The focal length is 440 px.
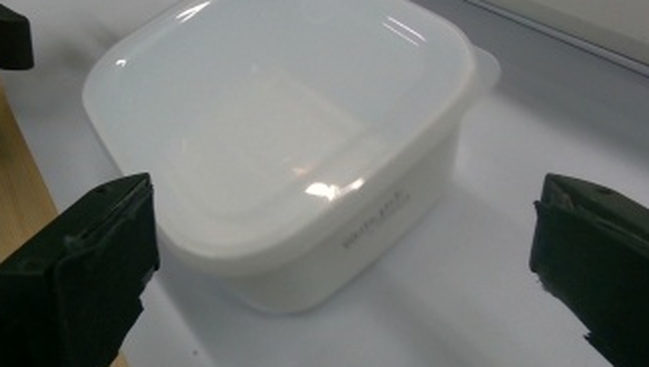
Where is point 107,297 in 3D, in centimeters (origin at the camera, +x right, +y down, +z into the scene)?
(-3.5, 1.8, 6.8)

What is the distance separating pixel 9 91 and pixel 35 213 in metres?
0.111

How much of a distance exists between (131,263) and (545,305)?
0.138 meters

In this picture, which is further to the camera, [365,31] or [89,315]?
[365,31]

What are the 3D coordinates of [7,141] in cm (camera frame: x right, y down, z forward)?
(-20.0, -2.6, 26.3)

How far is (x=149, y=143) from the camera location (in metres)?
0.141

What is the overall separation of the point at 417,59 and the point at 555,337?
0.336 ft

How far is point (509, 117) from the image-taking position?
19.8 centimetres

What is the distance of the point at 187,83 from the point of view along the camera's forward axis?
0.506 ft

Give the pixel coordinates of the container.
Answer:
(283,117)

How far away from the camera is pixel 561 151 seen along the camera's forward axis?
184mm

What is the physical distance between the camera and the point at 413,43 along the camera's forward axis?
0.138 m

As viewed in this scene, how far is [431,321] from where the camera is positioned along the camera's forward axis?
0.519ft

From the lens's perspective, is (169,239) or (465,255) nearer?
(169,239)

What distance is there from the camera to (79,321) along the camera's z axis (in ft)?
0.200

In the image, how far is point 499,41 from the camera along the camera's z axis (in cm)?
22.4

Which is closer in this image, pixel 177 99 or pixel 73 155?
pixel 177 99

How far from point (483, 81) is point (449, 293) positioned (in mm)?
107
